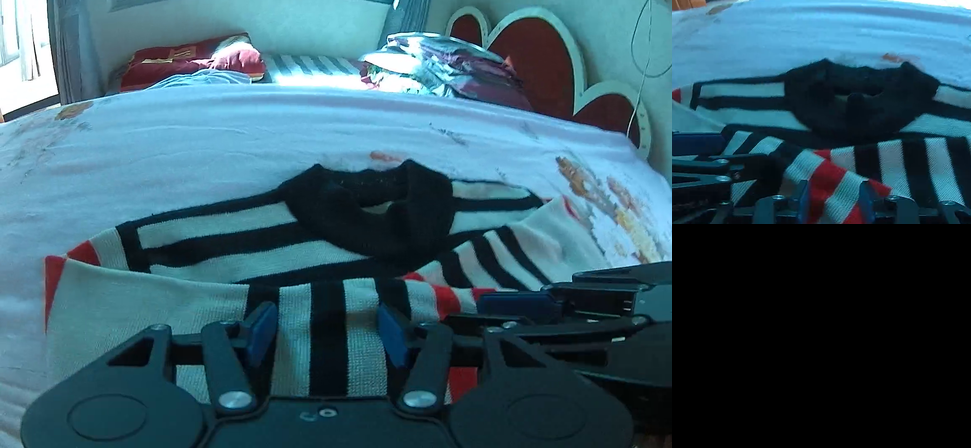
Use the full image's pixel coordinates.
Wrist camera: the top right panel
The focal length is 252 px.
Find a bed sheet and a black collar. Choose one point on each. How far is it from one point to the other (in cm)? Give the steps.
Bed sheet: pixel (801, 29), depth ≈ 36.2 cm
Black collar: pixel (862, 102), depth ≈ 23.5 cm
Difference across the image ≈ 14.7 cm
Depth difference = 36.2 - 23.5 = 12.7 cm
Straight-line distance = √(difference across the image² + depth difference²) = √(14.7² + 12.7²) = 19.4 cm
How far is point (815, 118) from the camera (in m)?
0.234
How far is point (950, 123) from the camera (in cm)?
21.4
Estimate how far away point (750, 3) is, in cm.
47.5
